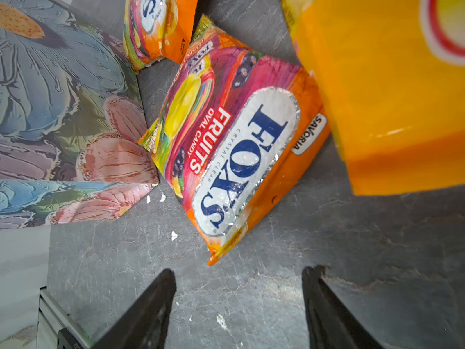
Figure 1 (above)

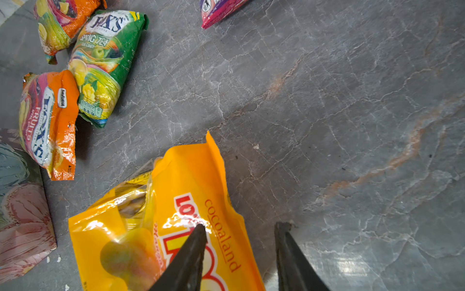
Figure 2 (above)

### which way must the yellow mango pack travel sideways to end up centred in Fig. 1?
left

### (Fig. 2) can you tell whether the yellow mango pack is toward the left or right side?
left

